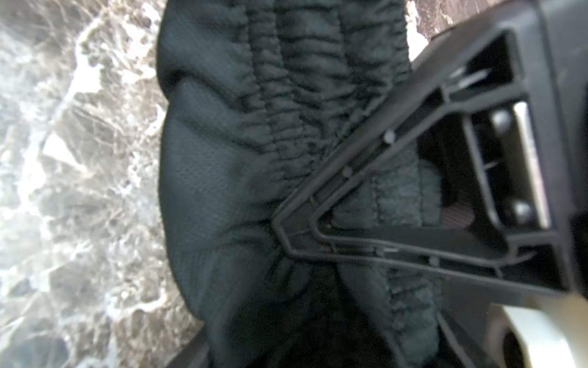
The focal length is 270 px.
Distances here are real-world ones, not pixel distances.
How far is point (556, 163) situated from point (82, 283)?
0.426 ft

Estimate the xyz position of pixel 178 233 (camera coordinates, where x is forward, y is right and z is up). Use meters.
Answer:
(0.092, -0.036, -0.014)

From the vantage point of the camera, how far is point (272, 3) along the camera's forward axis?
3.19 inches

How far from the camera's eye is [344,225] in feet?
0.263

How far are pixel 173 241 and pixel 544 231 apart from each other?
10.5cm

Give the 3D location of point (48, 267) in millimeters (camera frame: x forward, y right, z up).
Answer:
(88, -69, -22)

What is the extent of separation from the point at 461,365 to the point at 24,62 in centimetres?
14.7

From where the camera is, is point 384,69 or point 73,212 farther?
point 73,212

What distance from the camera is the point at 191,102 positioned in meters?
0.090

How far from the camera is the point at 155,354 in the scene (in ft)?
0.316

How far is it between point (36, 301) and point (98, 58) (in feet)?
0.233

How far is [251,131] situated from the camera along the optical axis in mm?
87

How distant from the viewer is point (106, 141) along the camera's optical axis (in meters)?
0.097

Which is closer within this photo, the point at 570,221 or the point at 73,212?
the point at 570,221

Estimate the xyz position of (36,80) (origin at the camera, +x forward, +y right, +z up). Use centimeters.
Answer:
(9.2, -7.7, 2.9)

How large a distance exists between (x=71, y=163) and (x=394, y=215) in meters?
0.099

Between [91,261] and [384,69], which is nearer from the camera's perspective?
[384,69]

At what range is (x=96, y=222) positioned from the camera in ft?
0.308

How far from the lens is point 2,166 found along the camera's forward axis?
0.285 feet

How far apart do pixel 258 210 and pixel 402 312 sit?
51mm

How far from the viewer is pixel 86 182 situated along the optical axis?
94mm
